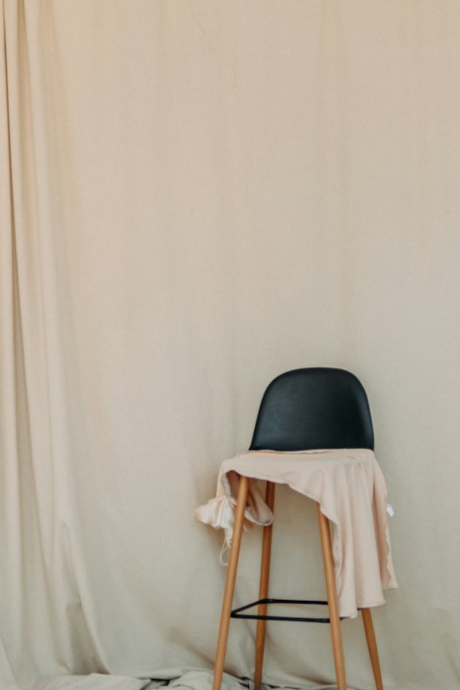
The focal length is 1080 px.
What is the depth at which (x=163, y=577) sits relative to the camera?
3071 mm

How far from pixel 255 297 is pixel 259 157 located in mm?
409

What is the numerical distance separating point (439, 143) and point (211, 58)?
72cm

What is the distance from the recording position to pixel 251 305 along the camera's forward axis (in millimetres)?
3132

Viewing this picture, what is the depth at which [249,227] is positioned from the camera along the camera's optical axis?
10.3 ft

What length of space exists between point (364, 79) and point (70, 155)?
0.89 meters

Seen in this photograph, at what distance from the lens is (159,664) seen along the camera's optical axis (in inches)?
120

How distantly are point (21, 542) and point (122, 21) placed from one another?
59.3 inches

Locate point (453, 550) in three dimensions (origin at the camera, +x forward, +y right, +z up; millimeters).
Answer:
(3141, 640, -587)

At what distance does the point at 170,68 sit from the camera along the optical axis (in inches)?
122

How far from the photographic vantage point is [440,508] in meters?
3.15

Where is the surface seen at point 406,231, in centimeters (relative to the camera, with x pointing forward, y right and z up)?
(318, 52, 34)

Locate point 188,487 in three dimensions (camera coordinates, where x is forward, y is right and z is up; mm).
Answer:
(3092, -118, -404)

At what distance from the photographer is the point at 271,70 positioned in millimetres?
3144

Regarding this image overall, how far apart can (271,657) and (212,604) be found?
232 mm

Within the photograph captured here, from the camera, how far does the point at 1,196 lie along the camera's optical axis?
295 cm

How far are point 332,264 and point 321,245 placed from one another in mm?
63

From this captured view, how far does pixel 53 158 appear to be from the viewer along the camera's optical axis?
10.0ft
